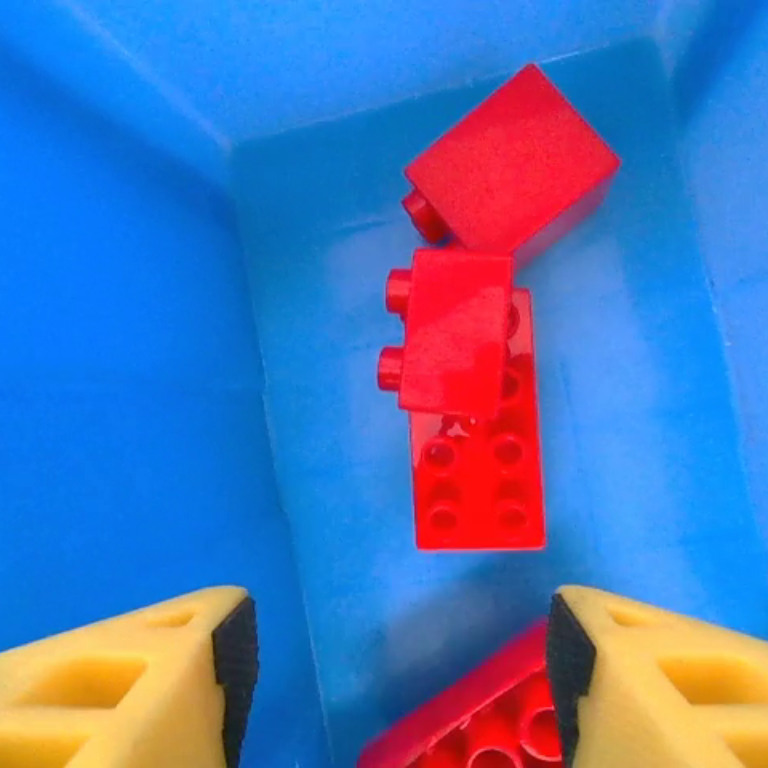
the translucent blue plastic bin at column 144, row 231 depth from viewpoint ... 0.134 m
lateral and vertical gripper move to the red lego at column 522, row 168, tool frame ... right: 0.028 m, up: 0.053 m
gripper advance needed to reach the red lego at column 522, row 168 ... 0.080 m
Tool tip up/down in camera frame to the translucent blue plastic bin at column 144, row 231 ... up
